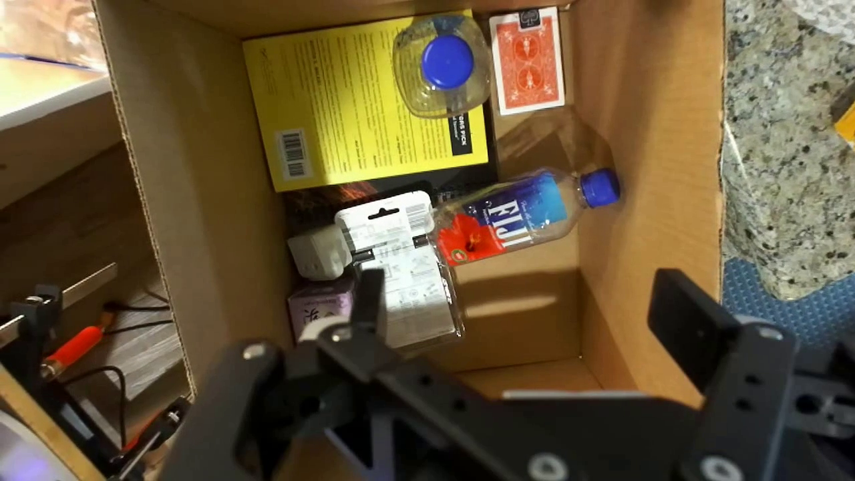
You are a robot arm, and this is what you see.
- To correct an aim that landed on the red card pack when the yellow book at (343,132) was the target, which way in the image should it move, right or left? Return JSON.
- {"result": "left"}
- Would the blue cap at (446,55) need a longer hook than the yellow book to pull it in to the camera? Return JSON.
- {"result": "no"}
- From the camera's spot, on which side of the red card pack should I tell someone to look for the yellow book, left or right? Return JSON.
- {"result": "left"}
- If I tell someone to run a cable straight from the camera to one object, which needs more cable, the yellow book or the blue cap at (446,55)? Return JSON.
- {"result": "the yellow book"}
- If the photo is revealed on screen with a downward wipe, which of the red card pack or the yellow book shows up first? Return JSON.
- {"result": "the red card pack"}
